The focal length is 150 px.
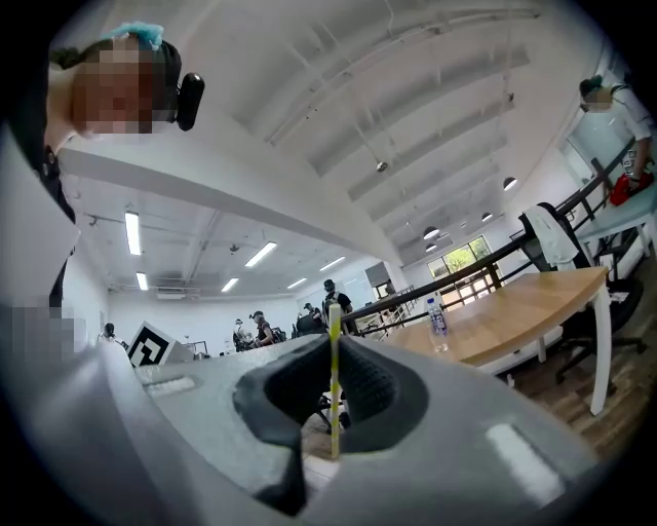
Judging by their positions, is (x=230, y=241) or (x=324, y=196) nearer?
(x=324, y=196)

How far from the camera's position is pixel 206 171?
986 mm

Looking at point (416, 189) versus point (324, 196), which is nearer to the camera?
point (324, 196)

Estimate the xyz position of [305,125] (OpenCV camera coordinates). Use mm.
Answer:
(-422, -2185, 2062)

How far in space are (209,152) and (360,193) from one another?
142.86 inches

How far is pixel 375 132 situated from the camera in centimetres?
230.9

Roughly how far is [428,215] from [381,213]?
2.41m

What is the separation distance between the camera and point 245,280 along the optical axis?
608.4cm

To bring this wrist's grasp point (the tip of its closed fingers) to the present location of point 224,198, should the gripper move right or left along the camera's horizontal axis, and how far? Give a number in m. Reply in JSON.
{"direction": "left", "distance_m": 0.921}

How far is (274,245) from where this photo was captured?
3.39 meters

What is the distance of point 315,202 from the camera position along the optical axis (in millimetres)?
2338

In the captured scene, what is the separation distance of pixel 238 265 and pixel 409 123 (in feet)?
20.92

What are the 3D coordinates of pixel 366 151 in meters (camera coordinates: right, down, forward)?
(0.781, -2.354, 2.949)

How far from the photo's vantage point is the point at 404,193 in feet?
14.84

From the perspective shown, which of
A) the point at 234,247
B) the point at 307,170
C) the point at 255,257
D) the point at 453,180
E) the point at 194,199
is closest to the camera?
the point at 194,199

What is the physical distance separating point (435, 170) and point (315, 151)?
3.70 metres

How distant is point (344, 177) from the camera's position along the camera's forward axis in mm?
3508

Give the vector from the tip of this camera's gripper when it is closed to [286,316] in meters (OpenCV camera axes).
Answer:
(-2.055, 2.636, 6.732)

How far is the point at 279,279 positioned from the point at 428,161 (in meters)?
7.15

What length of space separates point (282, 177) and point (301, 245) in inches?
131.88

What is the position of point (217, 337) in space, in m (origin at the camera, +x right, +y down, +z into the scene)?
(-4.286, 2.941, 4.698)

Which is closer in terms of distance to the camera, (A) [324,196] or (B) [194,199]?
(B) [194,199]

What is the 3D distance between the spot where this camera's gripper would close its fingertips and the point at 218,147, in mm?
1905

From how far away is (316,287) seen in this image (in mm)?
6855

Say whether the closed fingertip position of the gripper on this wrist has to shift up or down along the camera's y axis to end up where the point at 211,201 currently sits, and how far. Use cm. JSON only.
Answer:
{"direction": "up", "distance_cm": 55.5}

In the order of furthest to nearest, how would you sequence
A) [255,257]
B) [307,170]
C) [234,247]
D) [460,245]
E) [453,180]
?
[460,245] → [453,180] → [255,257] → [234,247] → [307,170]

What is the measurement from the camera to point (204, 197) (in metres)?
1.04
